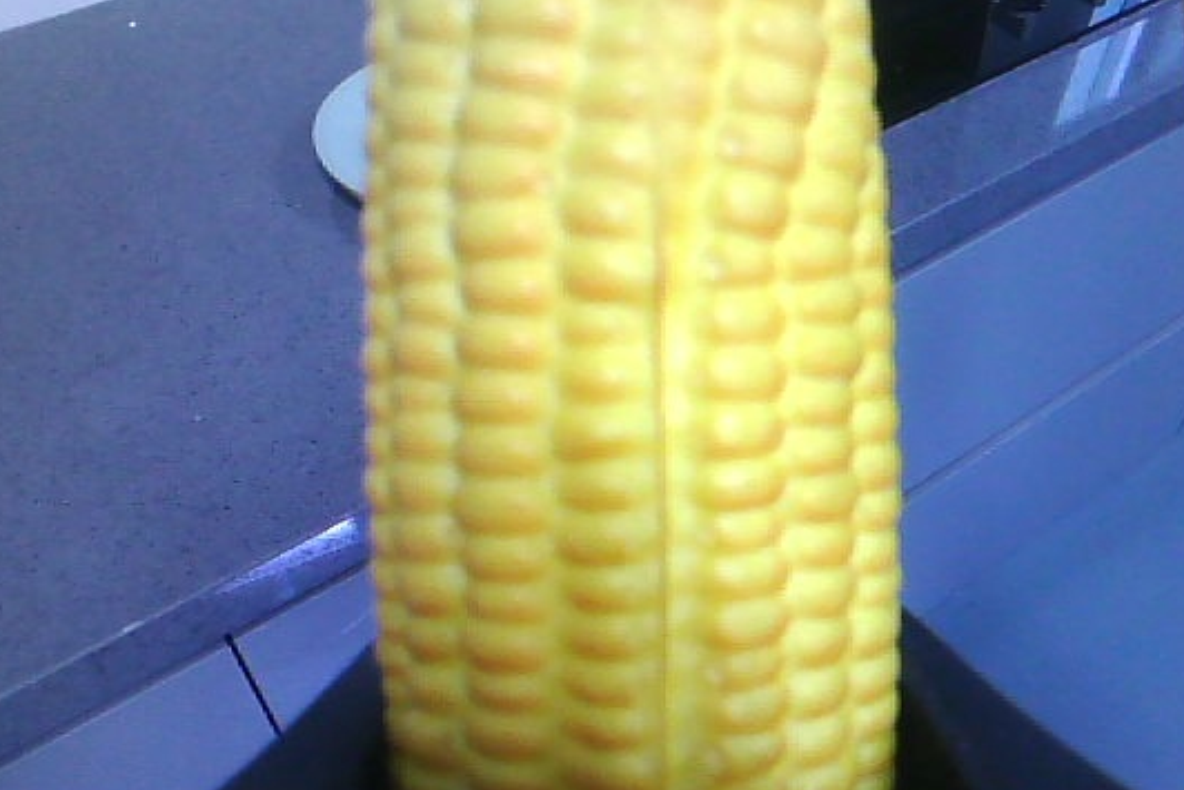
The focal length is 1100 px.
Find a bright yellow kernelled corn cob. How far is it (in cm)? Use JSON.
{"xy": [633, 457], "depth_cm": 8.4}
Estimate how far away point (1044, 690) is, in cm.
124.3
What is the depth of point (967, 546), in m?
1.18
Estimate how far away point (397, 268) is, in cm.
8.8
